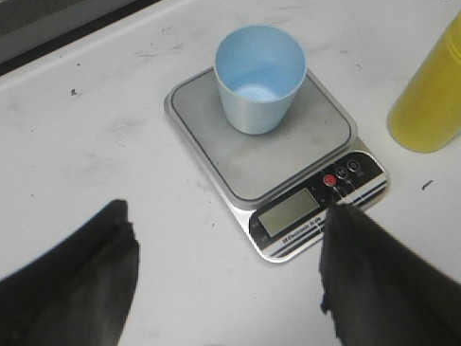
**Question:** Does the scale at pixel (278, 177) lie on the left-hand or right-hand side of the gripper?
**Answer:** right

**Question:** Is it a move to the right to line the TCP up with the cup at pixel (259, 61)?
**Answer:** Yes.

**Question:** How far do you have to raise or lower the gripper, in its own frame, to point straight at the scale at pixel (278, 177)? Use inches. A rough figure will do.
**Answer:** down by 5

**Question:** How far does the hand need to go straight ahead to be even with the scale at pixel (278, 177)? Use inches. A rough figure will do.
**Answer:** 11

